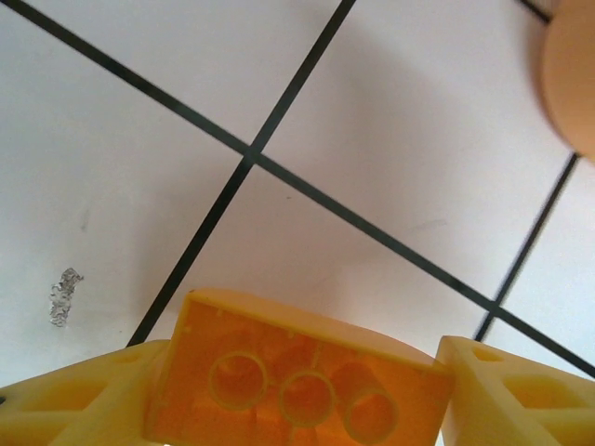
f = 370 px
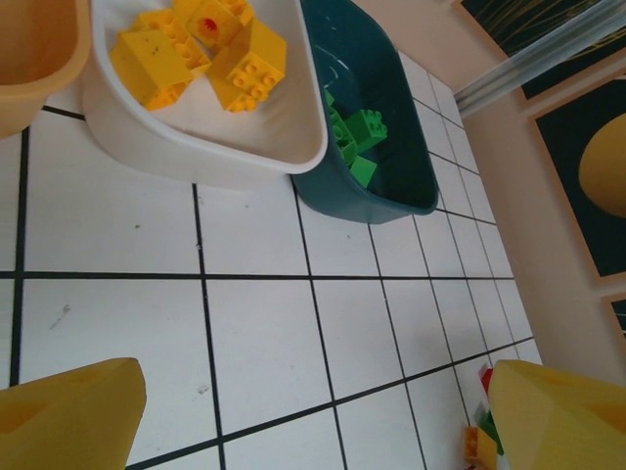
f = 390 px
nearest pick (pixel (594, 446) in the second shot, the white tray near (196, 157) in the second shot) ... pixel (594, 446) in the second shot
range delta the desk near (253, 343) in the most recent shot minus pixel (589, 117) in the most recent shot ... -15.6 inches
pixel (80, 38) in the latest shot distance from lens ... 7.0 inches
